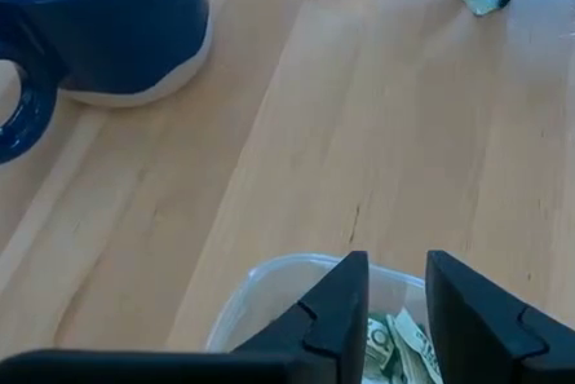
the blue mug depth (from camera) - 7.3 inches.
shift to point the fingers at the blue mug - Left by 4.7 inches, then up by 2.6 inches.
